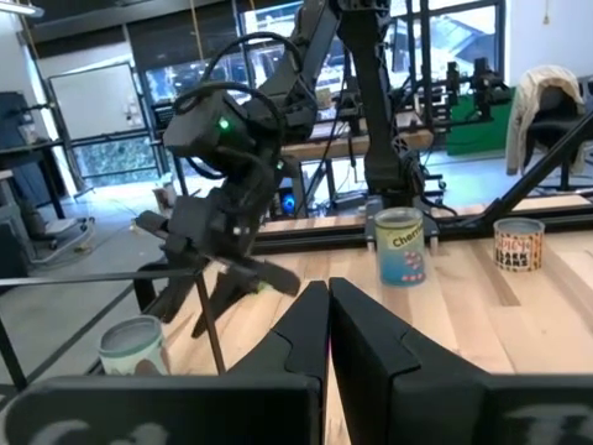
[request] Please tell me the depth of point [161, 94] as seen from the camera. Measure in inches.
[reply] 180.0 inches
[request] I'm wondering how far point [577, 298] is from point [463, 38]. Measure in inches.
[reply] 155.0 inches
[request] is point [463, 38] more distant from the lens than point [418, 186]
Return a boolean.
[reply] true
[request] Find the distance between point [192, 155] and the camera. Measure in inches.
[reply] 14.6 inches
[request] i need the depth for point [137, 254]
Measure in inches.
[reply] 125.6 inches
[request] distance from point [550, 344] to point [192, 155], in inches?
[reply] 16.2 inches
